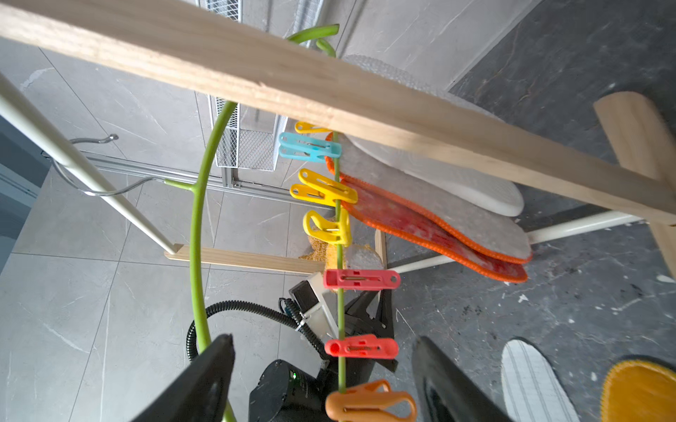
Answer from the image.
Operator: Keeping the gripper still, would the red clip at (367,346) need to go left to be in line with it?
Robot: Yes
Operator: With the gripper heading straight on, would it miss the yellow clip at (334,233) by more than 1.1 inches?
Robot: No
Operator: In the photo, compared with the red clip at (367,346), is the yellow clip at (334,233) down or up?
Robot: Up
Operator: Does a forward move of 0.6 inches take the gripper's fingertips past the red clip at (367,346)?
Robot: No
